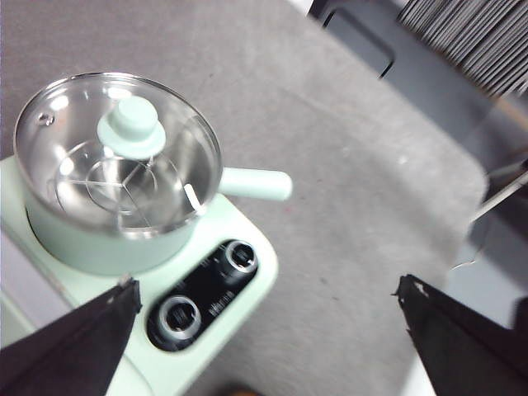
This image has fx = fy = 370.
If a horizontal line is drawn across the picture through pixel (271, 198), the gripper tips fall below it.
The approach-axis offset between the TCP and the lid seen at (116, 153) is 168 mm.
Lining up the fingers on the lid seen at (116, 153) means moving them 115 mm to the left and 5 mm up.
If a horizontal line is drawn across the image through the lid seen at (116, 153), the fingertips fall below it.
